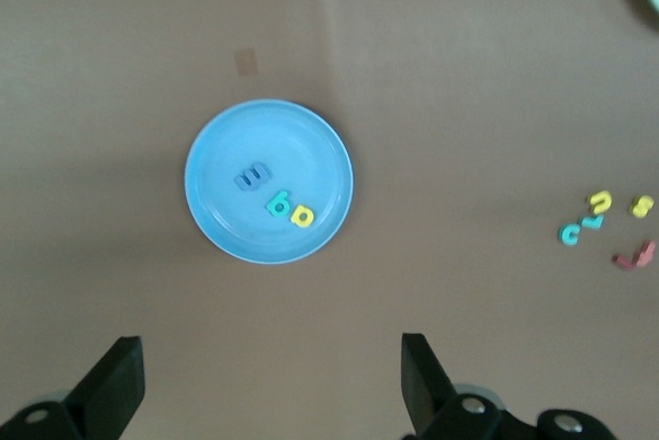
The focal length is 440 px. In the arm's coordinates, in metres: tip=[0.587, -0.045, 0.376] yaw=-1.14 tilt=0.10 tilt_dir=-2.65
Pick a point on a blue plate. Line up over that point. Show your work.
Blue plate: at (269, 175)
Where the gripper would land: (291, 170)
Error right in the picture ≈ -0.027 m
Error up in the picture ≈ -0.006 m
Picture right, in the arm's axes = (cos(yaw), sin(yaw)) = (cos(-1.14), sin(-1.14)) = (0.418, -0.909)
Picture up, in the arm's axes = (-sin(yaw), cos(yaw)) = (0.909, 0.418)
Move = error right × picture right + error up × picture up = -0.027 × (0.418, -0.909) + (-0.006) × (0.909, 0.418) = (-0.017, 0.022) m
New position = tip + move = (0.587, -0.045) + (-0.017, 0.022) = (0.570, -0.023) m
Length of the move = √((-0.017)² + 0.022²) = 0.028 m
Lined up before moving (within 0.02 m)? 0.028 ≥ 0.02, so no
